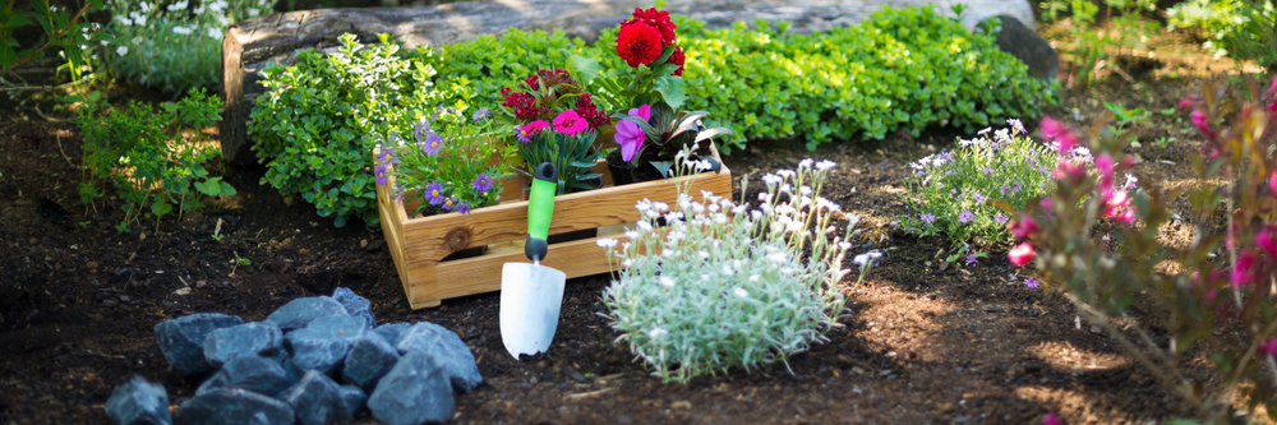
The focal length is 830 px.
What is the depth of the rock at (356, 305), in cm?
252.9
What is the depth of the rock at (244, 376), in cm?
202.9
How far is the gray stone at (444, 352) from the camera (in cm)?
221.1
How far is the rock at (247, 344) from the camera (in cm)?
211.3
